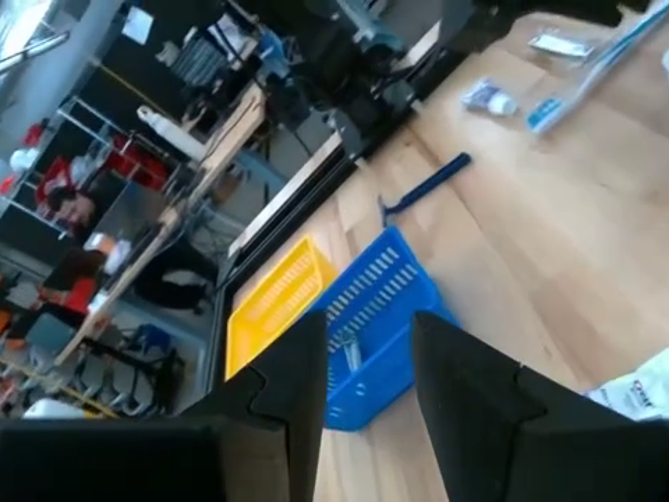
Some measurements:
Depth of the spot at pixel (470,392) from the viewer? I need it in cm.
7.1 centimetres
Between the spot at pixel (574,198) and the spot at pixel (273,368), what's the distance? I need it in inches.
12.7 inches
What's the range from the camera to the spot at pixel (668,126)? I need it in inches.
12.0 inches
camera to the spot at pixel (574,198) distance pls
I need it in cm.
33.2 centimetres
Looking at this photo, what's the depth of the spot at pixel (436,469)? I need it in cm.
29.6 centimetres
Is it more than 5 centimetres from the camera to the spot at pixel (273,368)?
Yes
